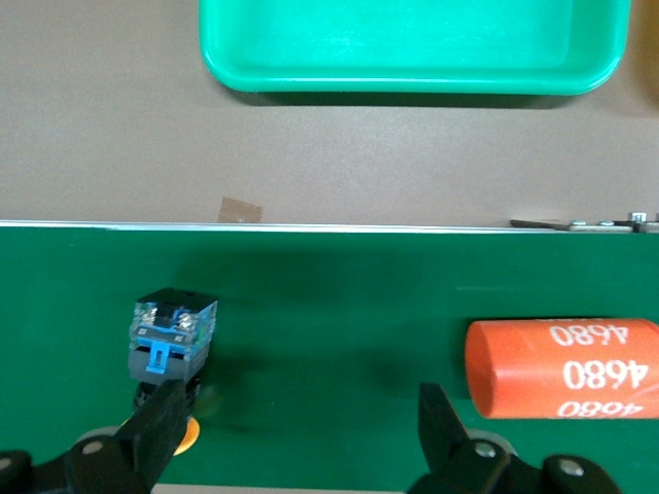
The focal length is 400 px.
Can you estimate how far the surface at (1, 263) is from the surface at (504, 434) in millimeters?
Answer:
291mm.
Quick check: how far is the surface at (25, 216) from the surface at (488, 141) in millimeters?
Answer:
328mm.
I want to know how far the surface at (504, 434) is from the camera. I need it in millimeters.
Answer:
217mm.
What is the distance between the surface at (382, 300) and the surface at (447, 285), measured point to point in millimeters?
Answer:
34mm.
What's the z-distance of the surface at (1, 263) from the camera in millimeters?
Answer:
216mm.
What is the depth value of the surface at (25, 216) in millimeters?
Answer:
282mm.
